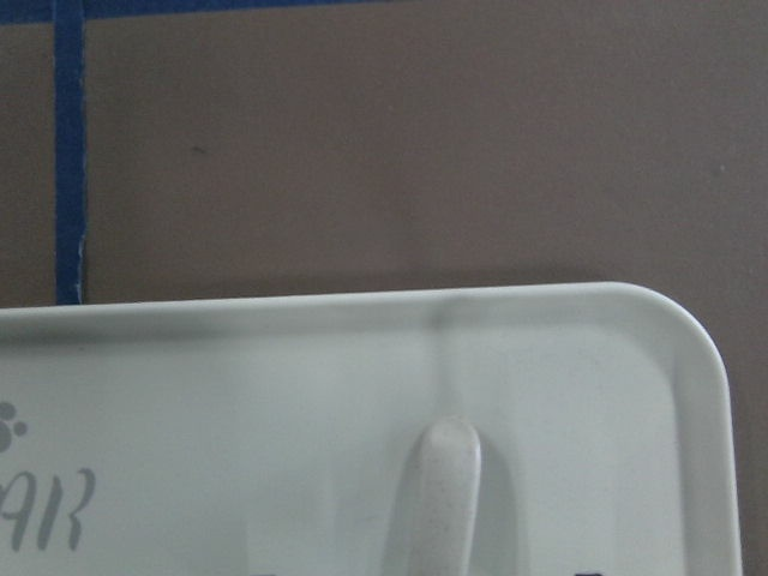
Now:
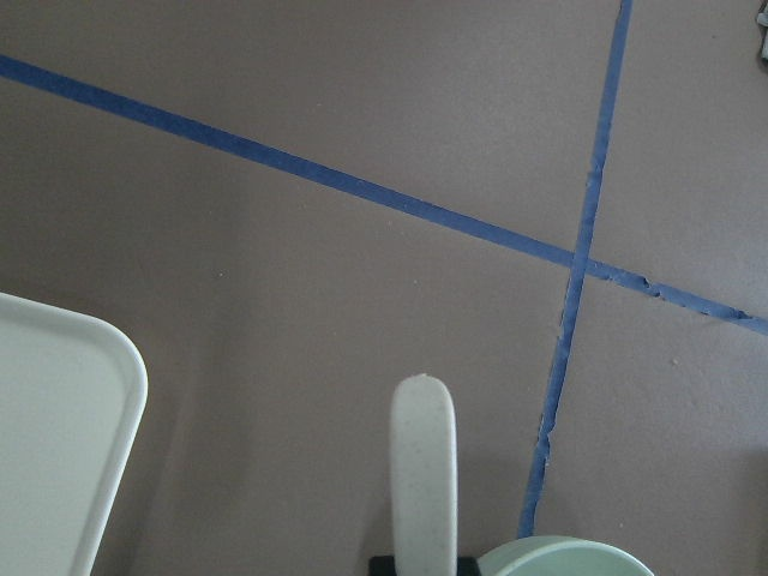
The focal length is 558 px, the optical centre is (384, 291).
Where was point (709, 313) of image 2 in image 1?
out of view
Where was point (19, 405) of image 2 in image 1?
[532, 439]
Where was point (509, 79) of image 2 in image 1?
out of view
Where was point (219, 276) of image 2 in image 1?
[714, 171]
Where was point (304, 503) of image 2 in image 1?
out of view
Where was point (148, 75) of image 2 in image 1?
out of view
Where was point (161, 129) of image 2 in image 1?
out of view
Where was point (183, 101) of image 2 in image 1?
out of view
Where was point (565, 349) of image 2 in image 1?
out of view
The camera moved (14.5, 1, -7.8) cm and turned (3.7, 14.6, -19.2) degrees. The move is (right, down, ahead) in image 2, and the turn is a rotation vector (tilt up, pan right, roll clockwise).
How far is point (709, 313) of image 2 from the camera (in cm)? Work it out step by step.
Match in image 1: out of view, so can't triangulate
Depth ≈ 36.2 cm
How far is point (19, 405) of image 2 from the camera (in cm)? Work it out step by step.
Match in image 1: (532, 439)
Lens distortion: small
Corrected for the turn = (532, 439) rotated by (-3.7, -14.6, 19.2) degrees = (328, 491)
Disparity in x = 328 - 19 = 309 px
Pixels from centre = 328 - 384 = -56 px
Depth = (focal length * move right - pixels from centre * move ahead) / disparity = (558 * 14.5 - (-56) * (-7.8)) / 309 = (8091 - 436.8) / 309 = 7654.2 / 309 = 24.8 cm
